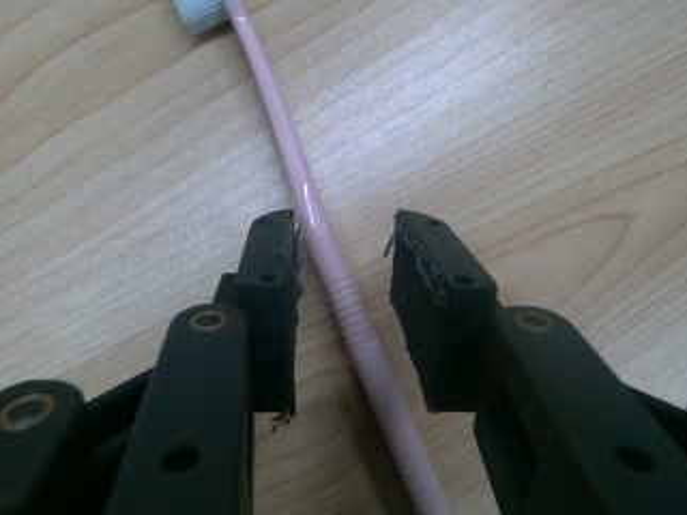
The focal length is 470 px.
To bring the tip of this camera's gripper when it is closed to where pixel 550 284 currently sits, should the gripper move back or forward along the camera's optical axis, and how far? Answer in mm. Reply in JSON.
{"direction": "forward", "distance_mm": 18}

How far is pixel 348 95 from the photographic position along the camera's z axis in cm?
12.6

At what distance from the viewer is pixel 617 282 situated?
12.7cm

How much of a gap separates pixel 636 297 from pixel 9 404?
13.9 cm

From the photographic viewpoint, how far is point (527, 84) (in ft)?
0.430

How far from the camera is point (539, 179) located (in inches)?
5.06

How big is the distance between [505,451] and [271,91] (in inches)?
3.89

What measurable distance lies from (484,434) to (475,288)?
25 millimetres

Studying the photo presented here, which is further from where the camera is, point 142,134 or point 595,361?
point 142,134

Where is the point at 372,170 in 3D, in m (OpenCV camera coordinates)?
(0.007, -0.023, 0.125)

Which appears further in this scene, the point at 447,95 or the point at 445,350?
the point at 447,95

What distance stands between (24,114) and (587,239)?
153 millimetres

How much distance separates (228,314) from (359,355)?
0.050 meters

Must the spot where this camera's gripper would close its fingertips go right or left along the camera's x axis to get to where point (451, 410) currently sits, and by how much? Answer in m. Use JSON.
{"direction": "right", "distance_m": 0.021}

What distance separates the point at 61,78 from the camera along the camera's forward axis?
0.120 m

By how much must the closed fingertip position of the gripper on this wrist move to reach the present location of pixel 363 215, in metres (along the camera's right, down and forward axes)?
(0.007, -0.006, 0.015)

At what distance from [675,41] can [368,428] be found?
0.450ft

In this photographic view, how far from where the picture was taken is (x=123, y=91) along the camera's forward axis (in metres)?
0.121

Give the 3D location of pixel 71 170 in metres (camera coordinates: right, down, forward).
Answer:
(-0.071, -0.023, 0.117)

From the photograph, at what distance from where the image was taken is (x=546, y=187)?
0.421 feet

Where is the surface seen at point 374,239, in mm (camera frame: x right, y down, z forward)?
(8, -5, 123)

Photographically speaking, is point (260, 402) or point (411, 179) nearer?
point (260, 402)

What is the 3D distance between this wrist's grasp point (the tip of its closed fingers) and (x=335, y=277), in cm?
1.4

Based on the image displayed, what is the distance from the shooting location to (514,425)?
69 millimetres

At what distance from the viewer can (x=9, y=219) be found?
0.376 feet
